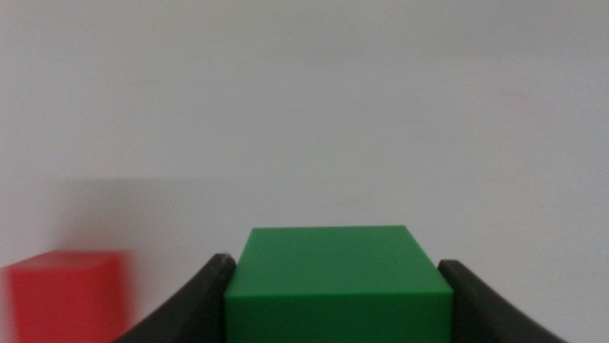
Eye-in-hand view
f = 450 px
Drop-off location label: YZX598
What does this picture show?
A green block sits between two dark gripper fingers at the bottom of the view, with a blurry red block to the left and a plain pale grey surface behind them.

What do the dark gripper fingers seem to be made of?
Possibly black plastic or rubber

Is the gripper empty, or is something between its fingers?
Something is between its fingers

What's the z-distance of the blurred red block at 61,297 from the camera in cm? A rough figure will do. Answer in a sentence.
I'd estimate 23 centimeters.

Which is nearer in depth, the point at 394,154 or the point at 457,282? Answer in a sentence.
It's the point at 457,282.

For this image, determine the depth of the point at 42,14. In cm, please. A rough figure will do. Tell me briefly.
29 centimeters, roughly.

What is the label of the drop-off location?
The drop-off location label is YZX598.

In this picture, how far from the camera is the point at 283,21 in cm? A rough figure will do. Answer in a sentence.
The point at 283,21 sits about 29 centimeters away.

